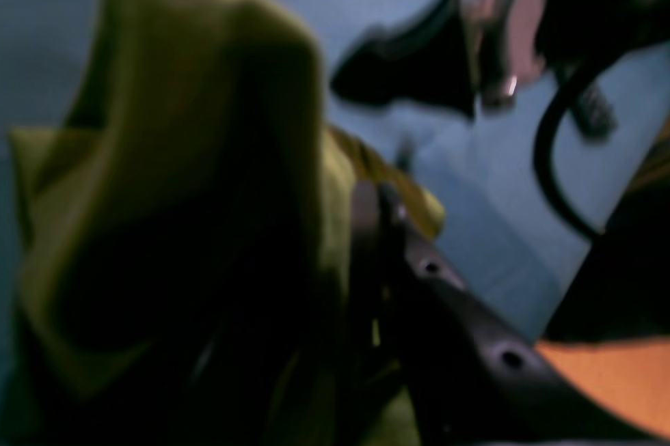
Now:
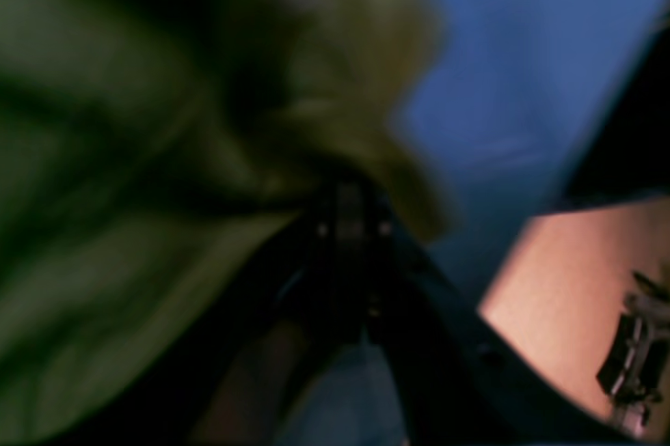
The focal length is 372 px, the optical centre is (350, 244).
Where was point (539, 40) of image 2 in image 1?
[520, 202]
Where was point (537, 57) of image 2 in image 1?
[519, 212]
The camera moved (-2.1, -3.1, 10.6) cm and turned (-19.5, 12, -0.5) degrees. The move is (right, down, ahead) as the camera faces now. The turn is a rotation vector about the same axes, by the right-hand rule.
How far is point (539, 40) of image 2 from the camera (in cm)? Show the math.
In image 1: (520, 202)
Lens distortion: small
Corrected for the turn = (520, 202) rotated by (19.5, -12, 0.5) degrees = (445, 72)
Parallax in x = 445 - 539 = -94 px
Pixels from centre = 445 - 350 = 95 px
Depth = (focal length · move right - pixels from centre · move ahead) / parallax = (372 · (-2.1) - 95 · 10.6) / (-94) = (-781.2 - 1007) / (-94) = -1788.2 / (-94) = 19.0 cm
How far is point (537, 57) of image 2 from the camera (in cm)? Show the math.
In image 1: (519, 212)
Lens distortion: small
Corrected for the turn = (519, 212) rotated by (19.5, -12, 0.5) degrees = (443, 83)
Parallax in x = 443 - 537 = -94 px
Pixels from centre = 443 - 350 = 93 px
Depth = (focal length · move right - pixels from centre · move ahead) / parallax = (372 · (-2.1) - 93 · 10.6) / (-94) = (-781.2 - 985.8) / (-94) = -1767 / (-94) = 18.8 cm
